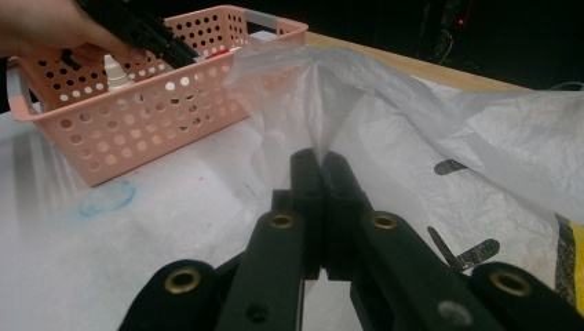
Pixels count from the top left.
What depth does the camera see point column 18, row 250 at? It's 23.2 centimetres away.
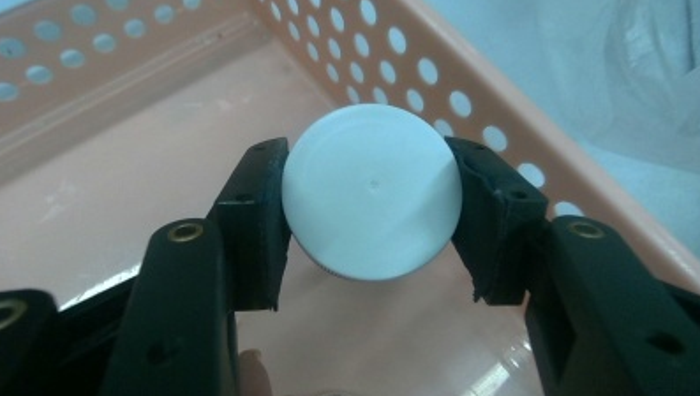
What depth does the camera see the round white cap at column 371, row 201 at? It's 7.8 centimetres away.
